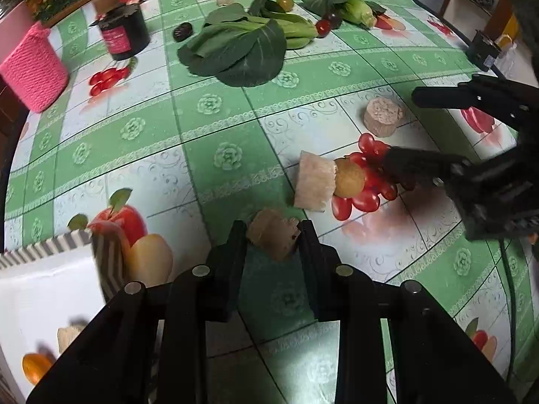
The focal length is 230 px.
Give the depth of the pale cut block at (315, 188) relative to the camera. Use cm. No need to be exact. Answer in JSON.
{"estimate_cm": 12}
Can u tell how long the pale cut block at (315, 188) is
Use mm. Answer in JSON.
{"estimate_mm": 31}
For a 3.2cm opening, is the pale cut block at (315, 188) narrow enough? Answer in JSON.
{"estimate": true}
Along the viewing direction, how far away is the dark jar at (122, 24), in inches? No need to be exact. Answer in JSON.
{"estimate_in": 7}
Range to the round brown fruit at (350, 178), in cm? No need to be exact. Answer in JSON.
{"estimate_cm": 13}
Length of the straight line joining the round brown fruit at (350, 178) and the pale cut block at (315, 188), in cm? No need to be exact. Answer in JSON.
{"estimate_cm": 2}
